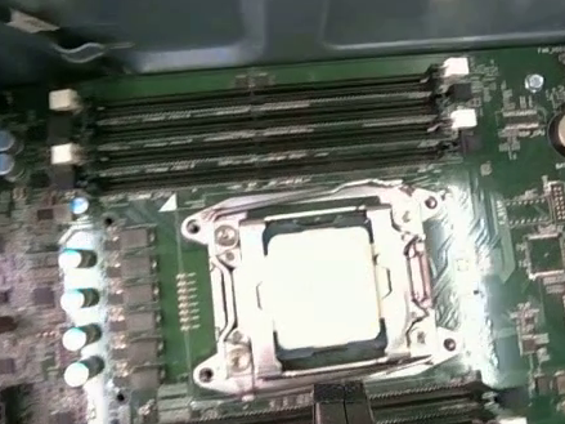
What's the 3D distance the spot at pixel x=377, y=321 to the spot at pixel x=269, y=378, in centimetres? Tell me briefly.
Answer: Straight-line distance, the spot at pixel x=377, y=321 to the spot at pixel x=269, y=378: 4.5 centimeters.
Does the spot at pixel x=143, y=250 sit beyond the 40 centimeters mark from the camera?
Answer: nope
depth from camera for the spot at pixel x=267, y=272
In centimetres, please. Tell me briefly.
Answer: The camera is separated from the spot at pixel x=267, y=272 by 19.2 centimeters.
